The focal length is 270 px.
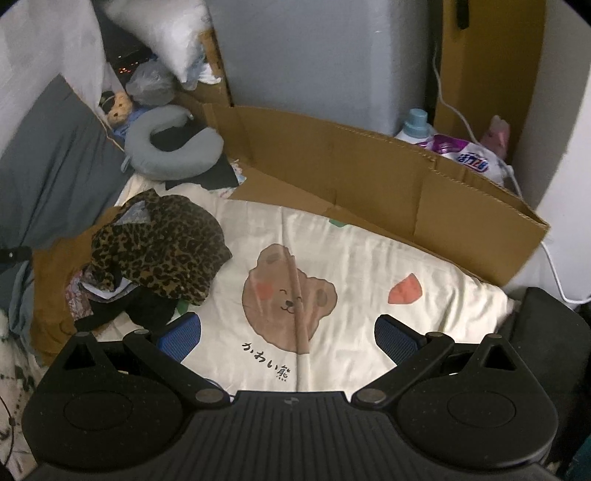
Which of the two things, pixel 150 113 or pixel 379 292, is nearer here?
pixel 379 292

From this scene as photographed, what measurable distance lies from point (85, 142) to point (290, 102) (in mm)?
578

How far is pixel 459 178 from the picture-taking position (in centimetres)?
39.8

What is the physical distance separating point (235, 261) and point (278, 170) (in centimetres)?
29.7

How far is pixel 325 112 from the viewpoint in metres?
0.539

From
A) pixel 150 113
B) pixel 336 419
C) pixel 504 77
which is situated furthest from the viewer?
pixel 150 113

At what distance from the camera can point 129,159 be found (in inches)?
24.80

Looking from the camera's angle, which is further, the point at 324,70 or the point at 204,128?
the point at 204,128

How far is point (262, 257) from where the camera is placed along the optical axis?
57.8 centimetres

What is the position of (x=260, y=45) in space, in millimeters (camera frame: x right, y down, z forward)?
(-80, -460, 488)

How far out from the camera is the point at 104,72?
0.555m

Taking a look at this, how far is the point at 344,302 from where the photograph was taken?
0.498m

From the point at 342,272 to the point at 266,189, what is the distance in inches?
13.16

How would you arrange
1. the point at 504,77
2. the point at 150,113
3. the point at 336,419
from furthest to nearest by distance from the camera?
the point at 150,113, the point at 504,77, the point at 336,419

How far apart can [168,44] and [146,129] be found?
264 millimetres

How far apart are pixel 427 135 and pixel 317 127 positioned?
9.00 inches

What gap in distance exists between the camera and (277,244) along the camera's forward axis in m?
0.592

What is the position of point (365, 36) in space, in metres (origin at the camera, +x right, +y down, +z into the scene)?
(0.120, -0.375, 0.364)

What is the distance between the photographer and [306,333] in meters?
0.468

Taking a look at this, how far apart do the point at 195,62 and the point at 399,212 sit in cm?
62.2

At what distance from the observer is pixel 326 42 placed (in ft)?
1.341

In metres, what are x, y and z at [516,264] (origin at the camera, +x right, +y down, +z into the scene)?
(0.398, 0.022, 0.385)

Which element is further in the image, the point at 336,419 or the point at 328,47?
the point at 328,47
